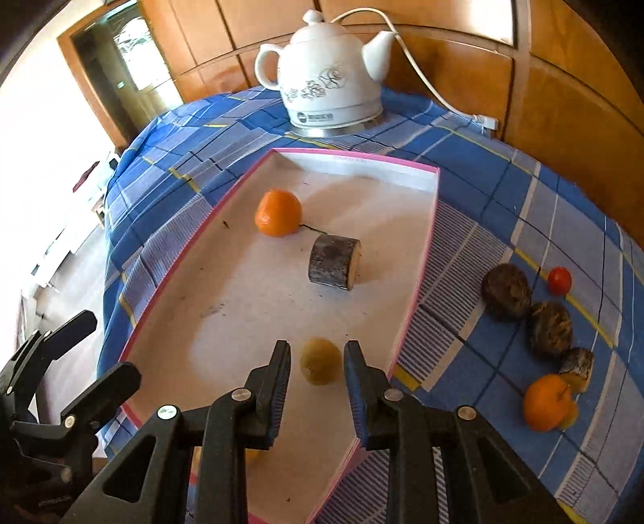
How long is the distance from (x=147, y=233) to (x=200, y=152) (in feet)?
0.603

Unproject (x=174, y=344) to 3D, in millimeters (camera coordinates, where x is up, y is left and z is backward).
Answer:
(-54, 123, -183)

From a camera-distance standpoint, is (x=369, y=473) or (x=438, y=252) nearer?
(x=369, y=473)

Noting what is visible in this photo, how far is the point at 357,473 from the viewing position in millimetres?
117

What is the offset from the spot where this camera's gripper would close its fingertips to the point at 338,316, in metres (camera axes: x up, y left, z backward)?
(0.013, -0.014, -0.041)

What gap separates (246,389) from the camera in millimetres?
79

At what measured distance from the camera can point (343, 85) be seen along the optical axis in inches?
9.40

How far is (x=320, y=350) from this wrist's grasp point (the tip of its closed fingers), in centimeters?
1.7

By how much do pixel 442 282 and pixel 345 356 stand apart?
0.108 metres

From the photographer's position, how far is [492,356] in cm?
13.7

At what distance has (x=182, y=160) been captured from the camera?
0.358m

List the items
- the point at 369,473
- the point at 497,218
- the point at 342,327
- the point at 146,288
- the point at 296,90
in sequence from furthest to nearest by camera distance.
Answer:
the point at 296,90 > the point at 146,288 > the point at 497,218 > the point at 342,327 > the point at 369,473

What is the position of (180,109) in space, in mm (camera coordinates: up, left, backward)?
(622, 493, -628)

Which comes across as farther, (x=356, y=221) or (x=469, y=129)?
(x=469, y=129)

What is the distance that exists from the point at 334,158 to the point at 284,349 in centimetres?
20.5

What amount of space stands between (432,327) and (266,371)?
11.9 centimetres

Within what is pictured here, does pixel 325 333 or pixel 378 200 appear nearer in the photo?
pixel 325 333

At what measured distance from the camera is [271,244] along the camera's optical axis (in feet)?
0.707

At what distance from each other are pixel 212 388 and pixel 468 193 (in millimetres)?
292

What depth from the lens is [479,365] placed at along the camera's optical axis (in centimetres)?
13.7

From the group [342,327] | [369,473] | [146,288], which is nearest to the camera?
[369,473]

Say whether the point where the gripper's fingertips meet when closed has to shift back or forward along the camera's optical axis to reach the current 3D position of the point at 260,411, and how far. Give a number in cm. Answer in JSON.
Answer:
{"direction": "back", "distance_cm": 5.9}

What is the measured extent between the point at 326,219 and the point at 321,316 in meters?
0.092

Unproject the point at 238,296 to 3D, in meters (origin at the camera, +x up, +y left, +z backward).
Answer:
(-0.012, 0.064, -0.194)

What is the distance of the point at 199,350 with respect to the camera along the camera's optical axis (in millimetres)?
176

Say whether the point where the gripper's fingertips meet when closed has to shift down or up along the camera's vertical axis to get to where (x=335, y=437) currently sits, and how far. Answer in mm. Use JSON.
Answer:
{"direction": "down", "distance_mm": 59}

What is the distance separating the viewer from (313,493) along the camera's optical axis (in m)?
0.112
